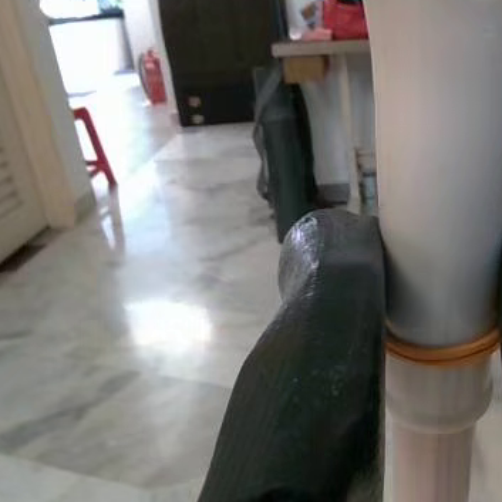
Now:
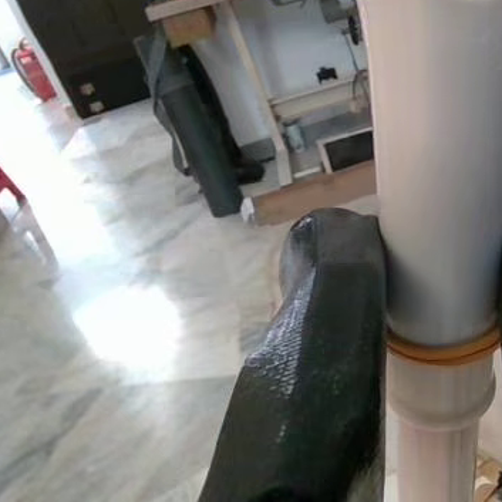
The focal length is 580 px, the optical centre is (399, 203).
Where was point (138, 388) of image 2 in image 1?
[172, 381]
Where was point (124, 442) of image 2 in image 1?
[147, 427]
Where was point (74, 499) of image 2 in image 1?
[90, 467]
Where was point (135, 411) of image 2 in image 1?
[164, 401]
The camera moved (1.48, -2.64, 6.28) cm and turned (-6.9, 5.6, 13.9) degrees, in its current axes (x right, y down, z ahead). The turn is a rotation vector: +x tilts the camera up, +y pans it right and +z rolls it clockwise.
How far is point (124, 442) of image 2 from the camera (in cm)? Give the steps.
Match in image 1: (147, 427)
Lens distortion: small
With the camera's turn undone = (147, 427) rotated by (6.9, -5.6, -13.9) degrees = (144, 418)
Disparity in y = 418 - 442 = -24 px
Pixels from centre = 418 - 203 = 215 px
Depth = (focal length * move down - pixels from centre * move ahead) / disparity = (580 * (-2.64) - 215 * 6.28) / (-24) = (-1531.2 - 1350.2) / (-24) = -2881.4 / (-24) = 120.1 cm
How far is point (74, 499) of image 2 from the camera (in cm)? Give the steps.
Match in image 1: (90, 467)
Lens distortion: small
With the camera's turn undone = (90, 467) rotated by (6.9, -5.6, -13.9) degrees = (99, 470)
Disparity in y = 470 - 499 = -29 px
Pixels from centre = 470 - 203 = 267 px
Depth = (focal length * move down - pixels from centre * move ahead) / disparity = (580 * (-2.64) - 267 * 6.28) / (-29) = (-1531.2 - 1676.76) / (-29) = -3207.96 / (-29) = 110.6 cm
